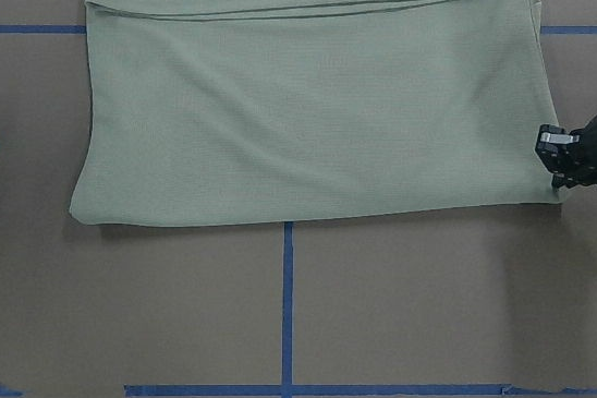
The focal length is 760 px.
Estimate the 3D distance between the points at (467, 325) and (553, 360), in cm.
9.1
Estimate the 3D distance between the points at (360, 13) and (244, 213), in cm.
27.5
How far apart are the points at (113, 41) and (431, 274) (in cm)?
44.0
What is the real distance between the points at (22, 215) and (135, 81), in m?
0.189
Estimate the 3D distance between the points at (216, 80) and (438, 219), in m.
0.291
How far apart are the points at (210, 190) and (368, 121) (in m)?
0.191
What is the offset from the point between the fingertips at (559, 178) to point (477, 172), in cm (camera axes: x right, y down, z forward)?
-8.4, -0.5, 1.3
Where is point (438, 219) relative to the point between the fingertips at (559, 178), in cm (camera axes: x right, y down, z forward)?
-12.6, 4.5, 1.2
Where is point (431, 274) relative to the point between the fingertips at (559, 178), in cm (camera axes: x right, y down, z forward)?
-13.7, 10.0, -1.1
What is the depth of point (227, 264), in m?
0.798
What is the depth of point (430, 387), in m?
0.760
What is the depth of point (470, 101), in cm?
85.5
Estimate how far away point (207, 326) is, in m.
0.779
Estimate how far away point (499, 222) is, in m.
0.821
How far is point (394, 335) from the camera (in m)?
0.782
